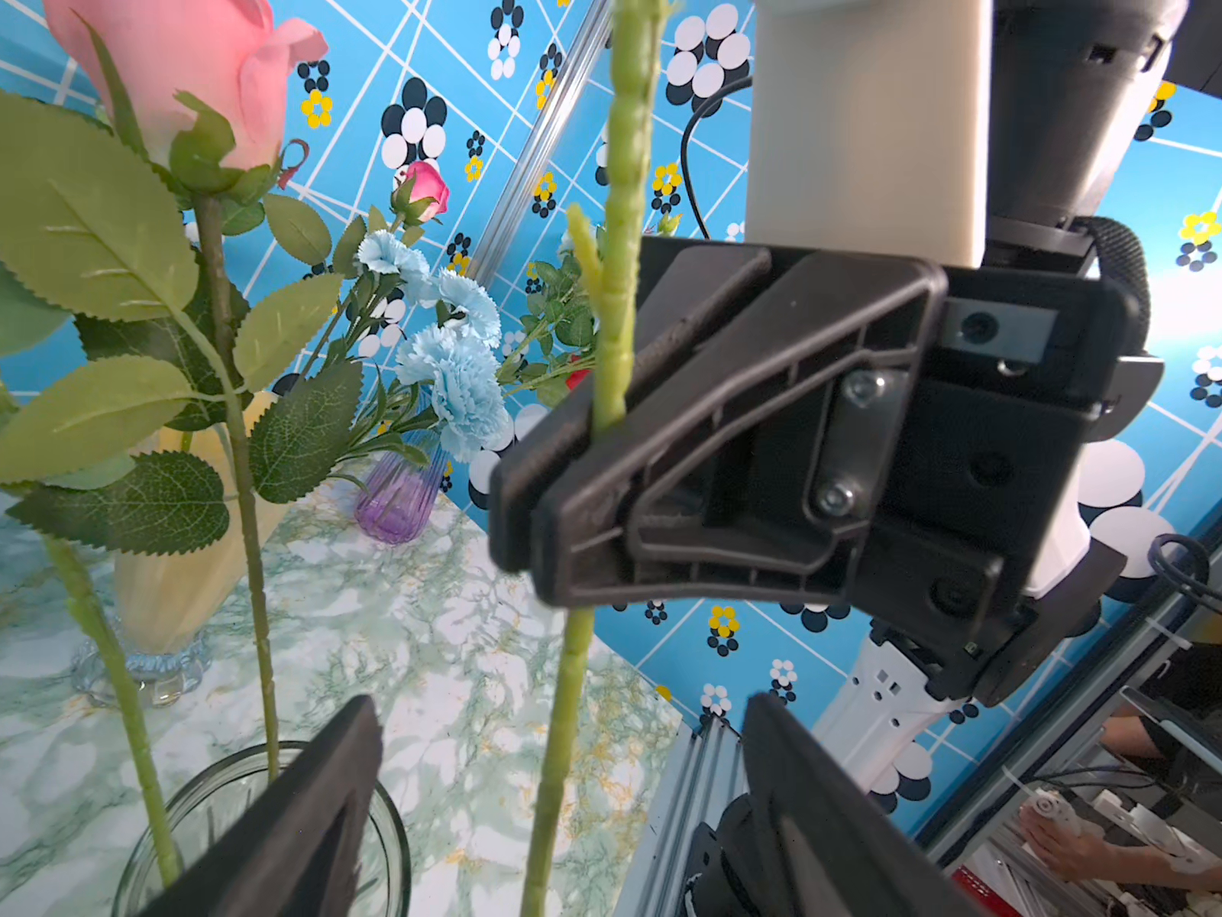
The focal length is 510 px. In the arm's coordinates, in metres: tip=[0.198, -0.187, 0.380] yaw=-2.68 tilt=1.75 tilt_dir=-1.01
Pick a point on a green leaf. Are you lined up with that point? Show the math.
Green leaf: pixel (77, 208)
Spot straight below the gripper: (552, 720)
Offset right in the picture ≈ -0.133 m
Offset up in the picture ≈ 0.040 m
Picture right, in the arm's axes = (cos(yaw), sin(yaw)) = (cos(-2.68), sin(-2.68)) = (-0.895, -0.445)
Picture up, in the arm's axes = (-sin(yaw), cos(yaw)) = (0.445, -0.895)
Move = offset right × picture right + offset up × picture up = -0.133 × (-0.895, -0.445) + 0.040 × (0.445, -0.895) = (0.137, 0.023) m
Goal = tip + move = (0.198, -0.187) + (0.137, 0.023) = (0.335, -0.164) m
Distance to move = √(0.137² + 0.023²) = 0.139 m
Lined up (within 0.02 m)? 0.139 ≥ 0.02, so no
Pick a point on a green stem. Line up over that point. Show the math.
Green stem: pixel (209, 208)
Spot straight below the gripper: (552, 720)
Offset right in the picture ≈ -0.133 m
Offset up in the picture ≈ 0.082 m
Picture right, in the arm's axes = (cos(yaw), sin(yaw)) = (cos(-2.68), sin(-2.68)) = (-0.895, -0.445)
Picture up, in the arm's axes = (-sin(yaw), cos(yaw)) = (0.445, -0.895)
Move = offset right × picture right + offset up × picture up = -0.133 × (-0.895, -0.445) + 0.082 × (0.445, -0.895) = (0.156, -0.014) m
Goal = tip + move = (0.198, -0.187) + (0.156, -0.014) = (0.354, -0.201) m
Distance to move = √(0.156² + (-0.014)²) = 0.157 m
Lined up already (within 0.02 m)? 0.157 ≥ 0.02, so no
